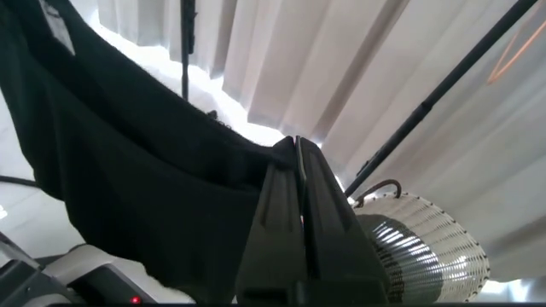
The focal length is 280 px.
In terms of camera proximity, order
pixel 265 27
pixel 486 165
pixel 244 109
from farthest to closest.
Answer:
pixel 244 109, pixel 265 27, pixel 486 165

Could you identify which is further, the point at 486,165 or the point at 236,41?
the point at 236,41

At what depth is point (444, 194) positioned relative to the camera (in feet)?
3.402

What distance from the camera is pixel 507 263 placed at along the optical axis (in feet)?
3.563

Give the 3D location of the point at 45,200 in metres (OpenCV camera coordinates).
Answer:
(-0.779, 0.165, 0.952)

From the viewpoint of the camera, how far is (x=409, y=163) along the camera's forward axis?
3.456 feet

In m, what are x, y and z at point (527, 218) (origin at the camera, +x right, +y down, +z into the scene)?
(0.884, 0.224, 0.930)

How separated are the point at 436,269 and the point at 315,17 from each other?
929 millimetres

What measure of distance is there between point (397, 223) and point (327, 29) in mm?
703

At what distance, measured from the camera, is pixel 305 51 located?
1053 mm

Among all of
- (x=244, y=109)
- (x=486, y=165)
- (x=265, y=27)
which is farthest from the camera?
(x=244, y=109)

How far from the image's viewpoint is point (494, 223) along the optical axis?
1.001 meters

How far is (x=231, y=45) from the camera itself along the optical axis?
1.277 meters

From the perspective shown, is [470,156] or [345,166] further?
[345,166]

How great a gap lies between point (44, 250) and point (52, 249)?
0.020 m

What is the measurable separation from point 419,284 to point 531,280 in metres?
0.693

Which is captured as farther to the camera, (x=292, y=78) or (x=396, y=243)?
(x=292, y=78)

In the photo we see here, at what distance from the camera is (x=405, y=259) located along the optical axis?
3.192 feet

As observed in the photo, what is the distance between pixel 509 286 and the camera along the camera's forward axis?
1.220 metres

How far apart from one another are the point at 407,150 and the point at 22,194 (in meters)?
1.381

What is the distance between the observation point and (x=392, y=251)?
3.279 ft

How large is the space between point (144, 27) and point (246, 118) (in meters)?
0.742

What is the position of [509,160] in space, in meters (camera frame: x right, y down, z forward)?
(0.758, 0.023, 0.858)
